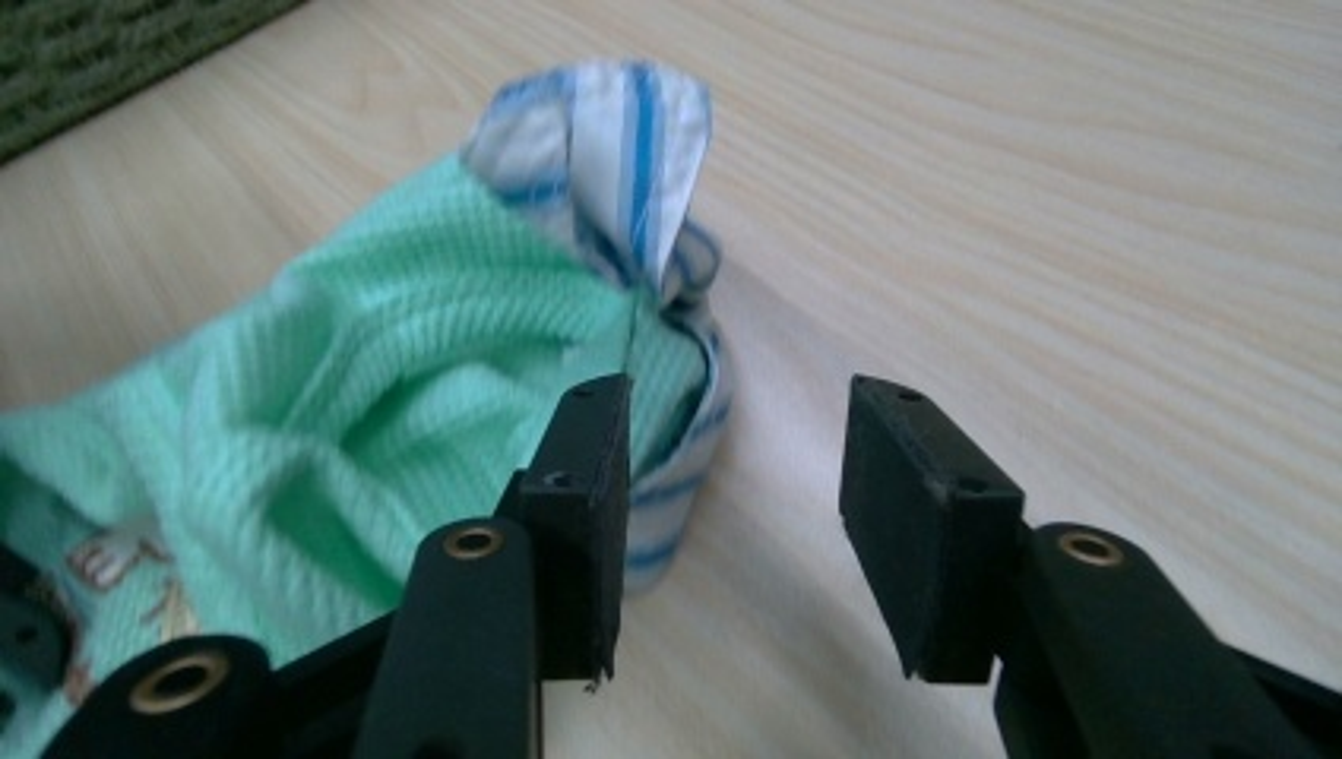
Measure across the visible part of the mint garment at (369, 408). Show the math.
Actual size ≈ 13.5 cm
Opposite edges: (58, 574), (606, 283)
Apparent size = √((606 - 58)² + (574 - 283)²) = 620 px
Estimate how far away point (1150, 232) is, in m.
0.162
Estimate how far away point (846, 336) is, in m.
0.160
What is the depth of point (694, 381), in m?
0.141
